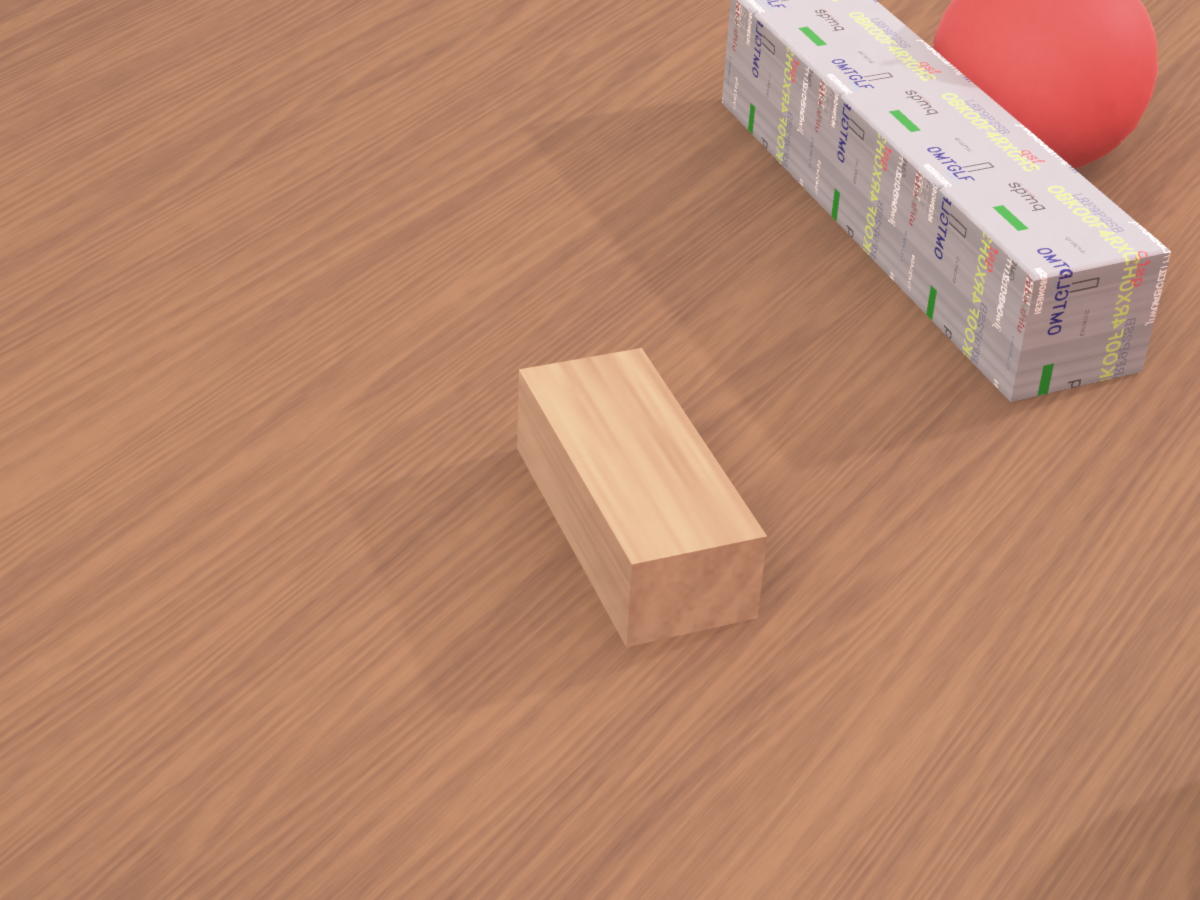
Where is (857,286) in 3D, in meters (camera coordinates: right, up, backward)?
(0.075, 0.048, -0.614)

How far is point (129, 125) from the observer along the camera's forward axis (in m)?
0.672

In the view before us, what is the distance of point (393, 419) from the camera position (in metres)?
0.552

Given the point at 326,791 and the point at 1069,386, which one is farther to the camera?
the point at 1069,386

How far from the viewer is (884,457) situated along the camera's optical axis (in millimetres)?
548

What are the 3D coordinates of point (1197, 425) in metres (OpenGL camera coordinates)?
(0.160, 0.007, -0.566)

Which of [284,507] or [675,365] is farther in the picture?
[675,365]

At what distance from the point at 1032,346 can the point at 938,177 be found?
5.8 cm

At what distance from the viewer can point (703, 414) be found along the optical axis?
1.837ft

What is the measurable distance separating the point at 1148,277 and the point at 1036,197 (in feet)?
0.127

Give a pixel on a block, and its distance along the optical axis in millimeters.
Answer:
[639, 497], 490 millimeters

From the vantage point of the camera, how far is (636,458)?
1.647 ft

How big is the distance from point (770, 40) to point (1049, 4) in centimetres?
8.6

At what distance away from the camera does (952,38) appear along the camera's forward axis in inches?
25.46

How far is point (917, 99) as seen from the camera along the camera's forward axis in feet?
2.039

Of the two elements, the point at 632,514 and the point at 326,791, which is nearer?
the point at 326,791

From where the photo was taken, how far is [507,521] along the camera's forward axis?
0.521 metres

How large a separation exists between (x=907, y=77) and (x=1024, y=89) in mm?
35
